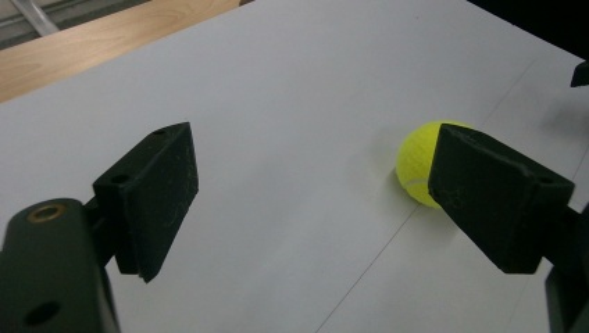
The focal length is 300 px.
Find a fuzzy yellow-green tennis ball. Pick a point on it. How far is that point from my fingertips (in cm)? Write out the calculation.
Where the fingertips would meet: at (307, 153), depth ≈ 10.8 cm
Fuzzy yellow-green tennis ball: at (418, 146), depth ≈ 21.5 cm
Forward = object depth - fingertip depth = 21.5 - 10.8 = 10.7 cm
Right of the fingertips ≈ 8.4 cm
Down from the fingertips ≈ -1.0 cm
Straight-line distance = sqrt(forward^2 + right^2 + down^2) = sqrt(10.7^2 + 8.4^2 + (-1.0)^2) = 13.6 cm
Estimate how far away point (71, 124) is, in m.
0.25
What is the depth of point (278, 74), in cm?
31.0
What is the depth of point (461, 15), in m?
0.43
